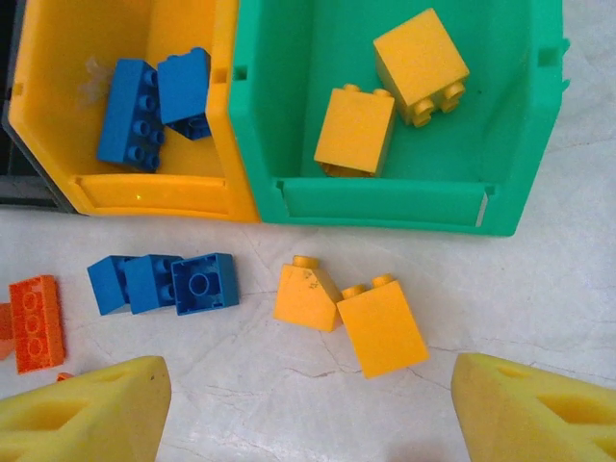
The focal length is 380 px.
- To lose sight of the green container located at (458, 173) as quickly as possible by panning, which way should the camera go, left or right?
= left
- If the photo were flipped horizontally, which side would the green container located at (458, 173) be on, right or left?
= left
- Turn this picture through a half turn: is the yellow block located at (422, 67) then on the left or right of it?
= left
